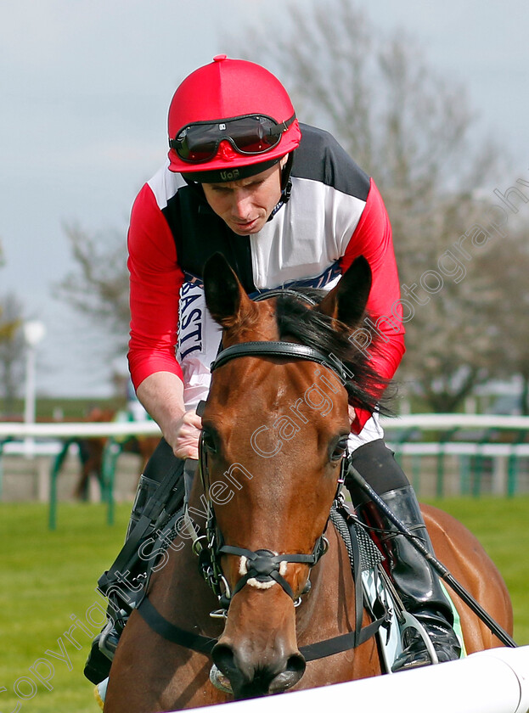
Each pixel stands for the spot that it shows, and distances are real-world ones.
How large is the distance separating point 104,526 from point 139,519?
60.5ft

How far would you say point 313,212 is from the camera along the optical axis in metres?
6.69

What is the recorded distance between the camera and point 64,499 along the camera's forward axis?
36.2 meters

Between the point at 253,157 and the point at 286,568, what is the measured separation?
67.8 inches

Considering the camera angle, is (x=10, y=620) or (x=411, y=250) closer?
(x=10, y=620)

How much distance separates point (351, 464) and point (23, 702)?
16.5 feet

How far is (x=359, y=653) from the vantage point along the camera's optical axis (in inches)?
225

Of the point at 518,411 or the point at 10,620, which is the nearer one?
the point at 10,620

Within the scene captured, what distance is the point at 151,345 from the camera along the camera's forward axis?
688 centimetres

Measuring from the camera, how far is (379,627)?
19.8 ft

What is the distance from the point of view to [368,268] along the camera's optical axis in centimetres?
531

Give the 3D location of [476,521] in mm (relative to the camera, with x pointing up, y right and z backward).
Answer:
(-2333, 2998, -25484)

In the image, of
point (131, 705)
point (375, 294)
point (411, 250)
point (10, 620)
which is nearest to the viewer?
point (131, 705)

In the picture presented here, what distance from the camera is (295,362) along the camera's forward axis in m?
5.15

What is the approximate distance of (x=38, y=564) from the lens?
19.7 meters

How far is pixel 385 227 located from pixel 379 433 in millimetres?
802

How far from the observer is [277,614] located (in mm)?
4461

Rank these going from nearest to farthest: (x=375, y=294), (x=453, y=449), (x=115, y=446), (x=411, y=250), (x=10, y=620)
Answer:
(x=375, y=294)
(x=10, y=620)
(x=115, y=446)
(x=453, y=449)
(x=411, y=250)

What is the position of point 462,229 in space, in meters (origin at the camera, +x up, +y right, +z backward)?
(4.08, 6.35, -57.94)

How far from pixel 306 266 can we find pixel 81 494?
1106 inches

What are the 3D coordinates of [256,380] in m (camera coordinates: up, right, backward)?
(-0.07, -0.02, -5.00)

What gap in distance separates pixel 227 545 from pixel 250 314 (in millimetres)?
974

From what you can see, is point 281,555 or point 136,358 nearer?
point 281,555
